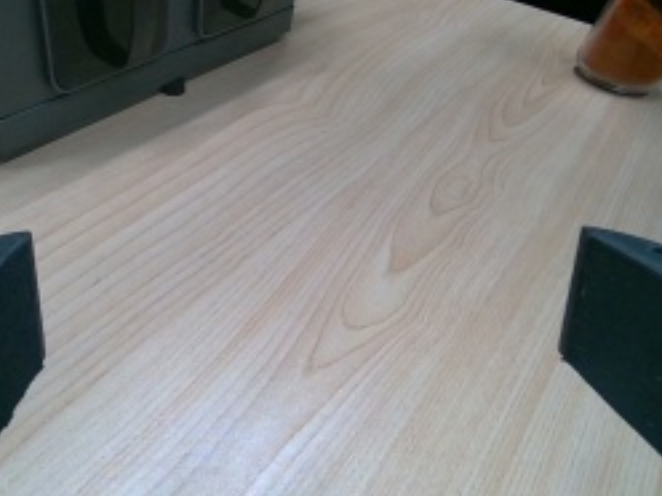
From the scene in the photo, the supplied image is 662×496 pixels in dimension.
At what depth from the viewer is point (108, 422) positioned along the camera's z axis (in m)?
0.191

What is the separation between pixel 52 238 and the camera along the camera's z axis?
0.822 feet

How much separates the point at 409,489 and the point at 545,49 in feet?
1.628

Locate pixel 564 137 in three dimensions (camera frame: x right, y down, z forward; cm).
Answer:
(16.3, -7.9, 43.7)

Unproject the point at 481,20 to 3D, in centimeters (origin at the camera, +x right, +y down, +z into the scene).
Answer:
(15.4, -23.8, 62.2)

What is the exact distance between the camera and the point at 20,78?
264mm

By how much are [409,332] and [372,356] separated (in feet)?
0.079

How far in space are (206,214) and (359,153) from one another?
0.119m

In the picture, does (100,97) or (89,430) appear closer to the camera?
(89,430)

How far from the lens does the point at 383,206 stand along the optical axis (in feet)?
1.062

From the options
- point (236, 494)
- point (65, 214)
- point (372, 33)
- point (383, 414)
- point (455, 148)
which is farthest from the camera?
point (372, 33)

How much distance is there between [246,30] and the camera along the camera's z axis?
0.427 meters

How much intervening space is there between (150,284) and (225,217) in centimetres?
6.0

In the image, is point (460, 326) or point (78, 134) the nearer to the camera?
point (460, 326)

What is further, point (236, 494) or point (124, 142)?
point (124, 142)

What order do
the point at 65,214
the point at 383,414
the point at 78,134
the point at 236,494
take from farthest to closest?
the point at 78,134 > the point at 65,214 > the point at 383,414 > the point at 236,494

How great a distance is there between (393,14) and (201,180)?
36.5 centimetres

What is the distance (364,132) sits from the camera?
0.386 metres

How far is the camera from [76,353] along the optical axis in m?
0.208

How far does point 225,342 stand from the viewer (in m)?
0.228

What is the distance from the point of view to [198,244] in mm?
269

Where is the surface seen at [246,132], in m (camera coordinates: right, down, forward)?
(-0.053, -0.073, 0.357)

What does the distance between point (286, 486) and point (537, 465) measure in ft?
0.299
